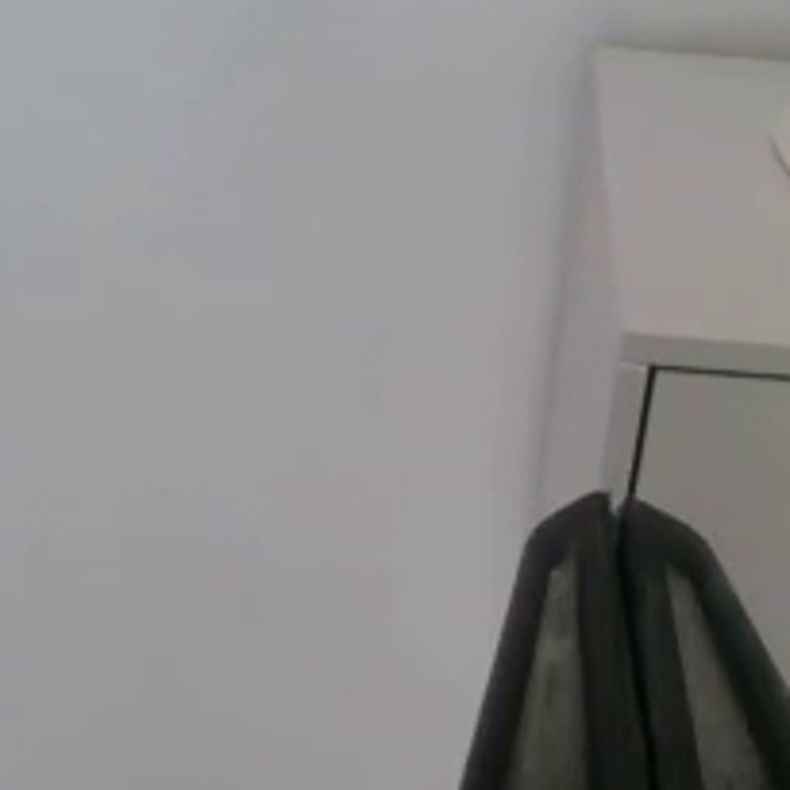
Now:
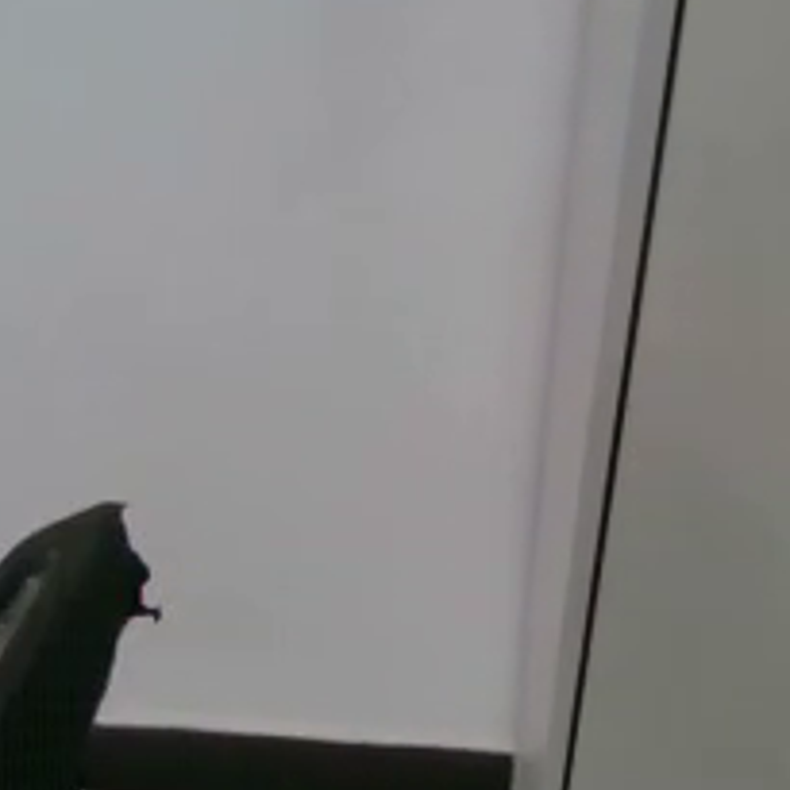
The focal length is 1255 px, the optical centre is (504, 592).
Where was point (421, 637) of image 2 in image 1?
out of view
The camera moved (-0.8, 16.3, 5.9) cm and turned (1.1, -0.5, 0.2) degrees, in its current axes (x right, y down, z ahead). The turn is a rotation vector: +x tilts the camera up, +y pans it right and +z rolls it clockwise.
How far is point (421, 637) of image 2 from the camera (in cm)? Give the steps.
Match in image 1: out of view, so can't triangulate
Depth ≈ 80.5 cm
